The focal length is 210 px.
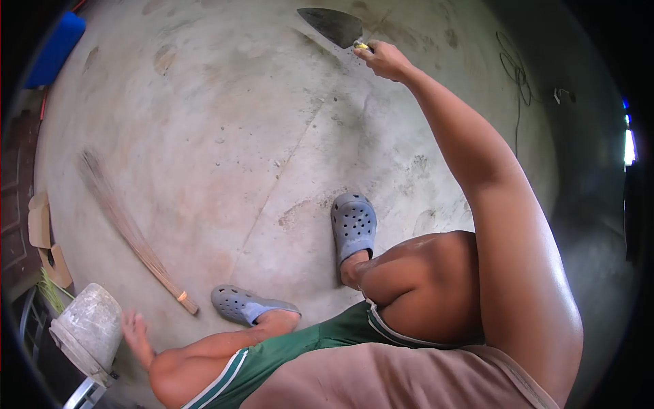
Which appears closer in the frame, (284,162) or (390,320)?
(390,320)

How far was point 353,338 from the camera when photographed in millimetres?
325

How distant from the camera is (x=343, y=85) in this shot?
472 millimetres

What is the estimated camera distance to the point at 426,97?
266 mm

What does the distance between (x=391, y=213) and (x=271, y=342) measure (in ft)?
1.61

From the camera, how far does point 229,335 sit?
0.36 m

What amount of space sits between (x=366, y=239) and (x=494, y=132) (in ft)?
1.38

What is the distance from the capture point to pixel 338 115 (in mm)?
496

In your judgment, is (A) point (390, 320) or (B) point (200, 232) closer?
(A) point (390, 320)

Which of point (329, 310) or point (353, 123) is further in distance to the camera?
point (329, 310)

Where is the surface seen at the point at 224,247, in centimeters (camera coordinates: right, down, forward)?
(-26.7, 10.0, 54.8)

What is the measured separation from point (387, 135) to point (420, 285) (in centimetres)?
44.7

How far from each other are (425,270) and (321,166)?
0.38 m

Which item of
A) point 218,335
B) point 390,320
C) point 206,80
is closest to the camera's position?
point 390,320

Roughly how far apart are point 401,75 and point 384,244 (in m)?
0.50

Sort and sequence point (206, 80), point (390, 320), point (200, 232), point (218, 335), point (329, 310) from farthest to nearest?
1. point (329, 310)
2. point (200, 232)
3. point (206, 80)
4. point (218, 335)
5. point (390, 320)

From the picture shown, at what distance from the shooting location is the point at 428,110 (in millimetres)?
276

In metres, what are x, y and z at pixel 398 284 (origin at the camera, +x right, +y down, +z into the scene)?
(0.104, 0.094, 0.250)

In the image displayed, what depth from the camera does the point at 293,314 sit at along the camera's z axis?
607 millimetres

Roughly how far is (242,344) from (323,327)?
0.18 meters

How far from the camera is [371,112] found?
1.674 feet

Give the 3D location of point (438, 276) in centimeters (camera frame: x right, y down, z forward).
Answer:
(13.3, 7.2, 19.9)

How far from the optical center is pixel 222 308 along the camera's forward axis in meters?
0.55
